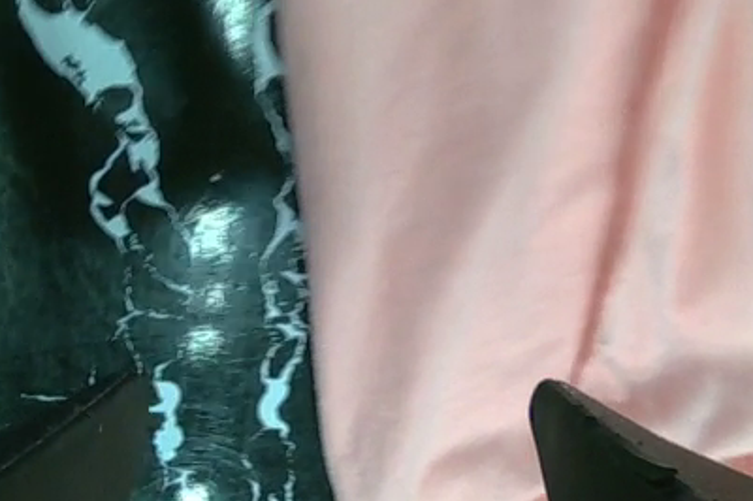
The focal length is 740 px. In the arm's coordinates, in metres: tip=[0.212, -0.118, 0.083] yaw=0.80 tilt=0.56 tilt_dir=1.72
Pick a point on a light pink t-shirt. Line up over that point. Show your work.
Light pink t-shirt: at (593, 70)
Spot straight below the gripper: (251, 273)
Offset right in the image: about 0.098 m
Offset up in the image: about 0.054 m
Image right, in the arm's axes = (cos(yaw), sin(yaw)) = (cos(0.80), sin(0.80)) = (0.697, 0.717)
Image up, in the arm's axes = (-sin(yaw), cos(yaw)) = (-0.717, 0.697)
Move = offset right * image right + offset up * image up = 0.098 * (0.697, 0.717) + 0.054 * (-0.717, 0.697) = (0.030, 0.108) m
New position = tip + move = (0.212, -0.118) + (0.030, 0.108) = (0.242, -0.010) m
Distance to move = sqrt(0.030^2 + 0.108^2) = 0.112 m
Lined up already (within 0.02 m)? 0.112 >= 0.02, so no
